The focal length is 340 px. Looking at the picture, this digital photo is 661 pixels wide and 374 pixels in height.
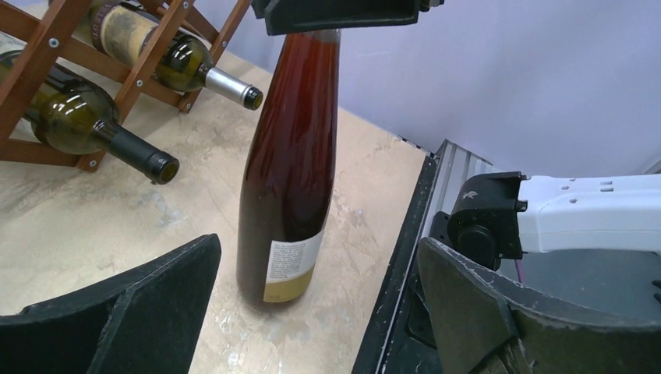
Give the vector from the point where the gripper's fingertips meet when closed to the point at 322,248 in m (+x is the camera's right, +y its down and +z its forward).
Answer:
(-0.008, 0.048, 0.257)

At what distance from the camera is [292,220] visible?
0.843 ft

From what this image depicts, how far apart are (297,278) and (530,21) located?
48.7cm

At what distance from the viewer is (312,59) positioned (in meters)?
0.200

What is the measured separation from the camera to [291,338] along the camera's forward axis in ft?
1.072

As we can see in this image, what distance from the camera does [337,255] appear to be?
1.332ft

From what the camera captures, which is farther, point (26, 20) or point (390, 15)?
point (26, 20)

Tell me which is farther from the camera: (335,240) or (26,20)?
(335,240)

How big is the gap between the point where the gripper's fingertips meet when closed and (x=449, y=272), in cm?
6.0

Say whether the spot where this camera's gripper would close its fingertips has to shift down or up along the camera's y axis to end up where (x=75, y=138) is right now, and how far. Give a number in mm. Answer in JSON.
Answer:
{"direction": "up", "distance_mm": 71}

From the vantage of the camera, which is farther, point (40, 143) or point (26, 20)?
point (40, 143)

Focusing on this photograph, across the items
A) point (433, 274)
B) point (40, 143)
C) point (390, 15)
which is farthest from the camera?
point (40, 143)

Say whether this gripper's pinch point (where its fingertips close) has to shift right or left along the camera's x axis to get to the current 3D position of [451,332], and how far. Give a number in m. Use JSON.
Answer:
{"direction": "right", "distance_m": 0.044}

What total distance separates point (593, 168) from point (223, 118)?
617 mm

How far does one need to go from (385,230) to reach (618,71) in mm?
406

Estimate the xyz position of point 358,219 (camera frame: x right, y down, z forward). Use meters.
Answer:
(0.032, 0.042, 0.454)

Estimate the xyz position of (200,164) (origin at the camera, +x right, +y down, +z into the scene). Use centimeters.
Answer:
(-17.5, -3.2, 43.6)

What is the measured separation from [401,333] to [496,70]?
43.2 centimetres

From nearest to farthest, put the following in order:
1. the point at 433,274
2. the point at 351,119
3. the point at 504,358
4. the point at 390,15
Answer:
the point at 504,358 < the point at 433,274 < the point at 390,15 < the point at 351,119

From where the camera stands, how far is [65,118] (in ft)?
0.985

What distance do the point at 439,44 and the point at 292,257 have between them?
1.464 ft

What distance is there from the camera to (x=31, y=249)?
1.015ft

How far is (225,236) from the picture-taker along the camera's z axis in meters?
0.379

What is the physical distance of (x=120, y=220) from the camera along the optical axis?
13.93 inches

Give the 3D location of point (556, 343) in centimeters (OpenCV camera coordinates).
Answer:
(3.8, 2.6, 5.7)

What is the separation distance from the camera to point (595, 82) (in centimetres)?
49.5

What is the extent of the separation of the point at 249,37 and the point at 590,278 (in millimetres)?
724
